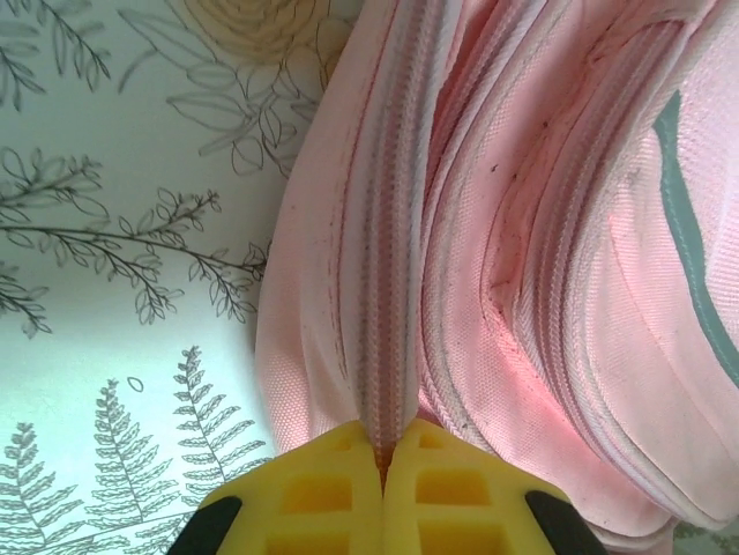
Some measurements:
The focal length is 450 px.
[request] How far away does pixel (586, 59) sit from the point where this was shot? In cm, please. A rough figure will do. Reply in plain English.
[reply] From the lens, pixel (586, 59) is about 10 cm away.
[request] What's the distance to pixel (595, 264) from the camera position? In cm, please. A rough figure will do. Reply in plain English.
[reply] Looking through the camera, pixel (595, 264) is about 10 cm away.
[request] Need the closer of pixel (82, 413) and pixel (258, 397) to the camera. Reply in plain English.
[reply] Of the two, pixel (82, 413) and pixel (258, 397), the one nearest the camera is pixel (82, 413).
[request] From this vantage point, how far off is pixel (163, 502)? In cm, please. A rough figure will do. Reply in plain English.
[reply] The scene depth at pixel (163, 502) is 12 cm.
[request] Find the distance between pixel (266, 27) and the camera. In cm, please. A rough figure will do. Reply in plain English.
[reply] The camera's distance to pixel (266, 27) comes out to 11 cm.
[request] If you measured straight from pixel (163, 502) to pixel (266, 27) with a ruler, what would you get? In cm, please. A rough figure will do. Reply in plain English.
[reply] The distance from pixel (163, 502) to pixel (266, 27) is 13 cm.
